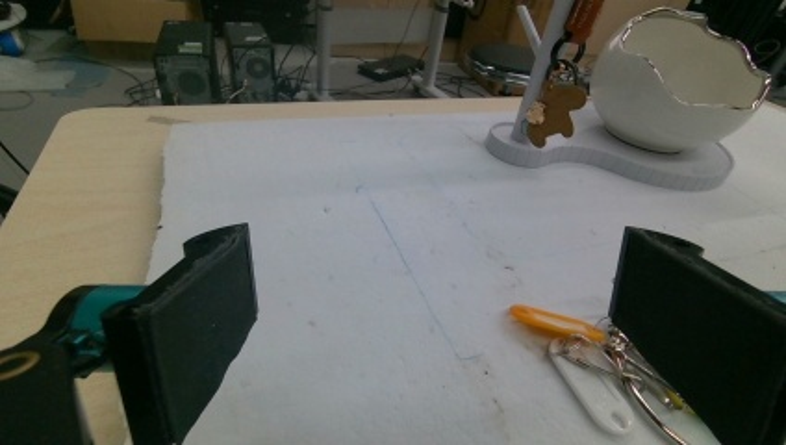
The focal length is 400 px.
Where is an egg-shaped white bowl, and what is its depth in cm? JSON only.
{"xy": [681, 115], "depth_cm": 32.5}
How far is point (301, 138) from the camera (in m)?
0.337
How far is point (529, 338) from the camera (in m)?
0.206
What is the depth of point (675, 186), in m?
0.349
